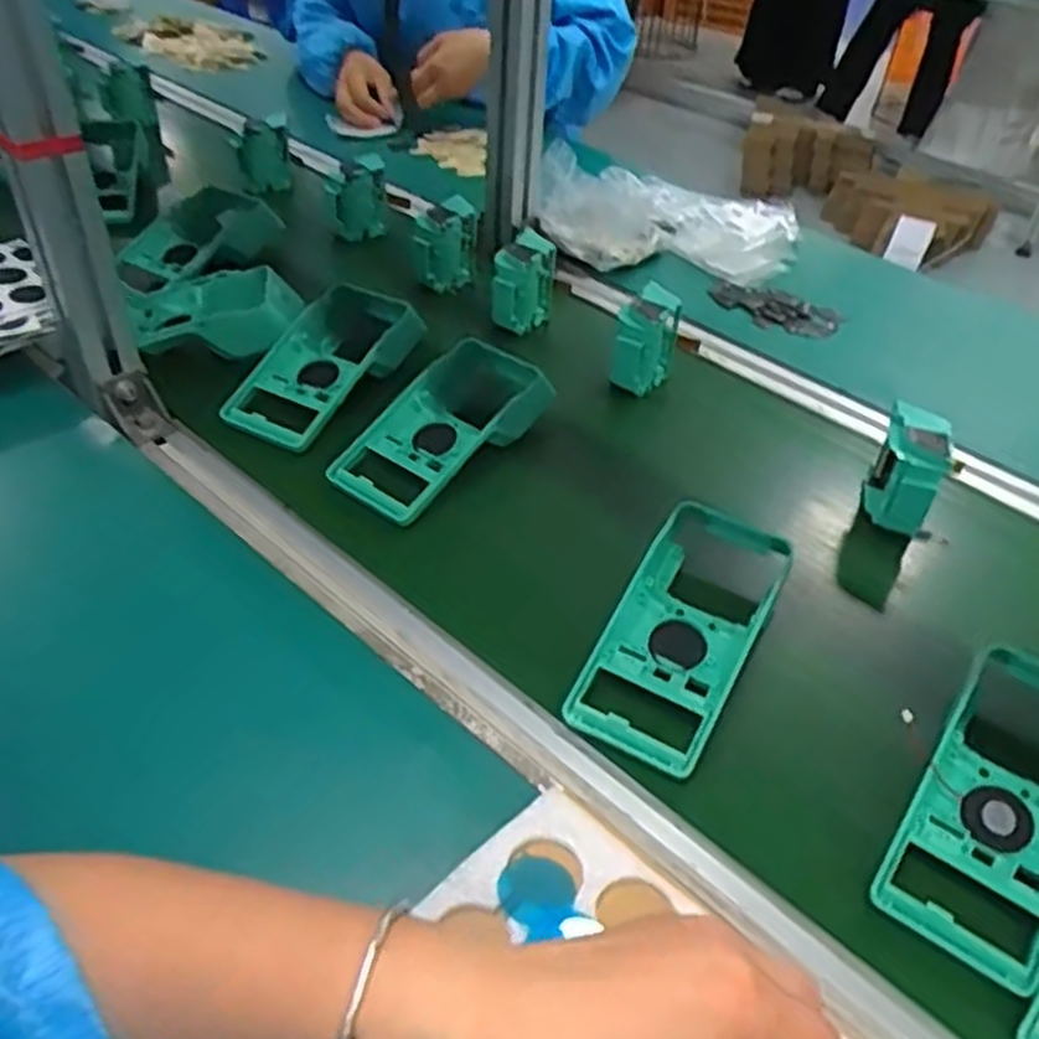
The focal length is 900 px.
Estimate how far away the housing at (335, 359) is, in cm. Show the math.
Edge pixels: (253, 436), (392, 297)
Actual size ≈ 16.3 cm
Size in the image = √((392 − 253)² + (436 − 297)²) = 197 px
Distance from the camera = focal length × actual size / size in the image = 900 × 16.3 / 197 = 74.5 cm
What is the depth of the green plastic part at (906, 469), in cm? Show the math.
Edge pixels: (932, 413), (885, 531)
Actual size ≈ 9.3 cm
Size in the image = √((932 − 885)² + (531 − 413)²) = 127 px
Distance from the camera = focal length × actual size / size in the image = 900 × 9.3 / 127 = 65.9 cm
